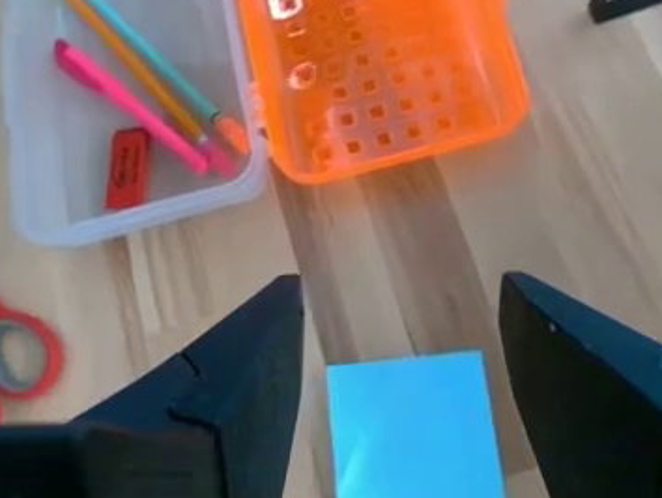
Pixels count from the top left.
Q: Which one is less far from the gripper tips: the small red eraser near (128, 167) or the blue notepad near (416, 425)?
A: The blue notepad
